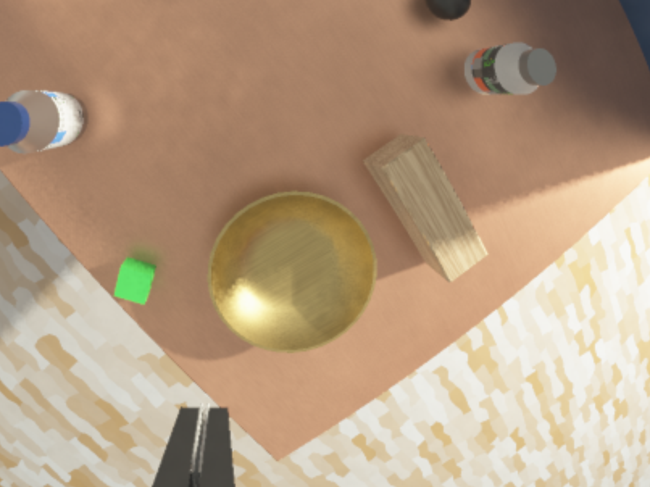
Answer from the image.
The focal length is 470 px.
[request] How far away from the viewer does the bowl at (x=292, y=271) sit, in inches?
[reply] Its depth is about 17.1 in.
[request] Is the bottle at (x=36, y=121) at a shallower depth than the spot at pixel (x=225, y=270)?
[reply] yes
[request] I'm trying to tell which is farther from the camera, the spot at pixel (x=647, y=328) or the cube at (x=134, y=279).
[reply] The spot at pixel (x=647, y=328) is farther.
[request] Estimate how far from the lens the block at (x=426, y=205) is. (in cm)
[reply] Approximately 38.5 cm.
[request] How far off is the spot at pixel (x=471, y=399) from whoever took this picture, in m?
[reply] About 1.377 m from the camera.
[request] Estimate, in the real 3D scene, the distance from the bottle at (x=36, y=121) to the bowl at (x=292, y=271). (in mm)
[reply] Best guess: 259 mm.
